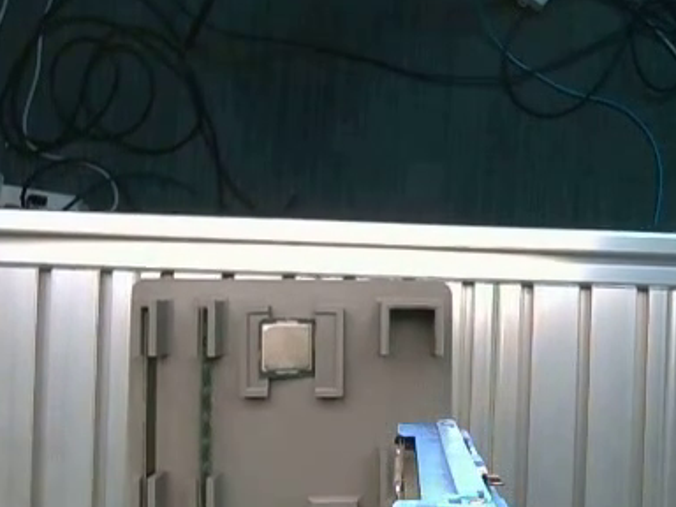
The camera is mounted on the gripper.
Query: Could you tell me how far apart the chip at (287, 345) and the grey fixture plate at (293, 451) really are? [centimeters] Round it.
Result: I get 7 cm.
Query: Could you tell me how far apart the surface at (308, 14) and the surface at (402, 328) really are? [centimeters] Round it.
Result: I get 104 cm.
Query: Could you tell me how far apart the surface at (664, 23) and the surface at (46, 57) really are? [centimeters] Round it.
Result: I get 117 cm.
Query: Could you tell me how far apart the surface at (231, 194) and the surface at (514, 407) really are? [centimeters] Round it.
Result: I get 96 cm.
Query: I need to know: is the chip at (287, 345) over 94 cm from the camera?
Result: No
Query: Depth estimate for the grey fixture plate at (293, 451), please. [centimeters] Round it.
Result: It's 45 cm away.
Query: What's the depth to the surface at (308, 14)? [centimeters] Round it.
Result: Close to 136 cm.
